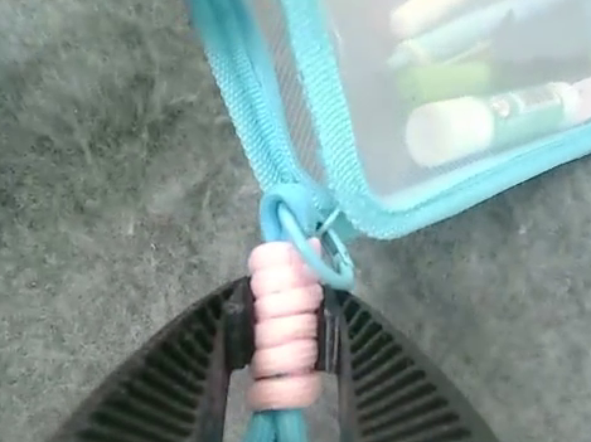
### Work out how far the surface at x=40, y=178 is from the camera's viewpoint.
The surface at x=40, y=178 is at a depth of 21.6 cm.

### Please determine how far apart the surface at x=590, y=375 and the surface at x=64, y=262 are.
A straight line from the surface at x=590, y=375 to the surface at x=64, y=262 would be 22.4 cm long.

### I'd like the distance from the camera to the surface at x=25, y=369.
Along the camera's viewing axis, the surface at x=25, y=369 is 20.9 cm out.

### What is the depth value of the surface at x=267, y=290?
The distance between the lens and the surface at x=267, y=290 is 13.1 cm.

